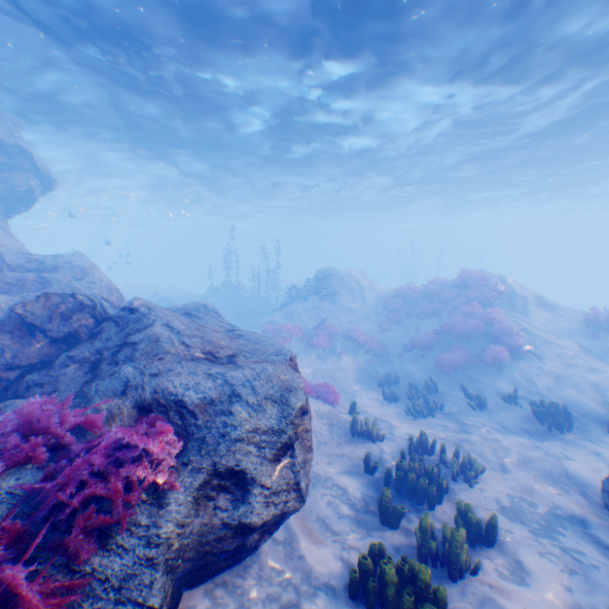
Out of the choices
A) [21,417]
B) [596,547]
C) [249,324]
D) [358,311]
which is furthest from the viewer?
[249,324]

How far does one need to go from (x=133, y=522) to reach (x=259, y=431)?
5.53 feet

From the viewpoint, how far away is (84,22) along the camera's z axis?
1026 centimetres

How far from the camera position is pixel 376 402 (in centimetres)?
1319

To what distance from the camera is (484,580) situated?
454cm

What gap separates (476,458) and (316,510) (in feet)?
16.1

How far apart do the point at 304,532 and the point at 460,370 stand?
11035 millimetres

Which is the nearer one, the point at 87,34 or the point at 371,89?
the point at 87,34

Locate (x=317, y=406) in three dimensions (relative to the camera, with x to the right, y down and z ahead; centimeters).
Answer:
(44, 339, 1036)

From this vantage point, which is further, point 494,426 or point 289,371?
point 494,426

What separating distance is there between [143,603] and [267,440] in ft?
6.47

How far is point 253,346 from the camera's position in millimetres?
7258

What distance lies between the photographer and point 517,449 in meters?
8.71

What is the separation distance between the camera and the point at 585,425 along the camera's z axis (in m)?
9.53

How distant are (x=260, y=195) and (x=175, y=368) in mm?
32463

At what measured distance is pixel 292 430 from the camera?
4795 mm

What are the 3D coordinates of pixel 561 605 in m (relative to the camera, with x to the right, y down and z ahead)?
(3.47, 4.06, 4.19)

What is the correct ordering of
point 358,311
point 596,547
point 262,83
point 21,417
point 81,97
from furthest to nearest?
point 358,311 > point 81,97 > point 262,83 > point 596,547 > point 21,417

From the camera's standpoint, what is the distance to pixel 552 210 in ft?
142

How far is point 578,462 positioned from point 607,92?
54.2 ft

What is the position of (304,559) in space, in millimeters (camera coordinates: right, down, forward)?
(9, 3849, 4685)

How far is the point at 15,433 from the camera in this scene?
11.3 feet
